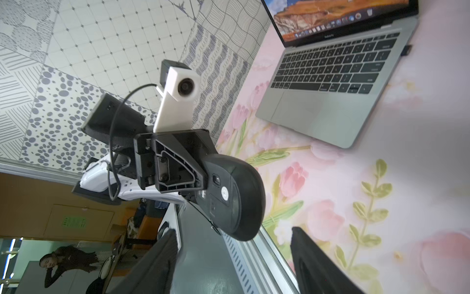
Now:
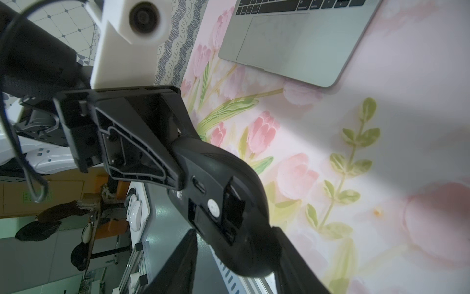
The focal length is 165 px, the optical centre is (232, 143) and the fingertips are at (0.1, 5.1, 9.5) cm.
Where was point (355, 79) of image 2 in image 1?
[368, 144]
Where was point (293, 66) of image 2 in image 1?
[318, 130]
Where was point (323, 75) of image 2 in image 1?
[342, 138]
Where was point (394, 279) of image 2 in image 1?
out of view
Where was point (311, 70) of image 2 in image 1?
[332, 134]
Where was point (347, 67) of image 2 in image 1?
[361, 135]
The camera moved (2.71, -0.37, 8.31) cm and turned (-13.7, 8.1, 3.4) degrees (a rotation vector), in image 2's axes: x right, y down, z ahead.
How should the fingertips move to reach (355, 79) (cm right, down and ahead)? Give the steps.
Match in image 1: (368, 144)
Lens distortion: small
Corrected for the turn = (368, 144) rotated by (13.7, -8.1, -3.4) degrees = (335, 99)
Disparity in x = 335 - 355 = -20 px
Pixels from centre = 335 - 232 = 103 px
Depth = (focal length * move right - pixels from centre * move ahead) / disparity = (165 * 2.71 - 103 * 8.31) / (-20) = (447.15 - 855.93) / (-20) = -408.78 / (-20) = 20.4 cm
Right of the camera ~ 15.2 cm
Down from the camera ~ -7.4 cm
Offset = (right, down, depth) - fingertips = (15.2, -7.4, 20.4) - (0.1, 5.1, 9.5) = (15.1, -12.5, 10.9) cm
Between the fingers? no
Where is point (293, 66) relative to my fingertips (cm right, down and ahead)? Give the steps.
Match in image 1: (318, 130)
Lens distortion: small, but non-square pixels can throw off triangulation
Depth by eye ~ 25.6 cm
Right of the camera ~ 9.5 cm
Down from the camera ~ -11.2 cm
Offset = (right, down, depth) - fingertips = (9.5, -11.2, 25.6) - (0.1, 5.1, 9.5) = (9.4, -16.3, 16.1) cm
Between the fingers? no
